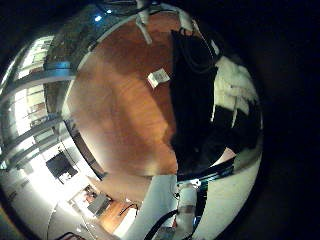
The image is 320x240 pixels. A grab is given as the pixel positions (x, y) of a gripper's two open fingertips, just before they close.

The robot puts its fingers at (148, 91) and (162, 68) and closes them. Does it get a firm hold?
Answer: No

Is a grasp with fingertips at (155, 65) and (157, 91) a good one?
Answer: No

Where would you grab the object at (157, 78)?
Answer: [[148, 68], [163, 91]]

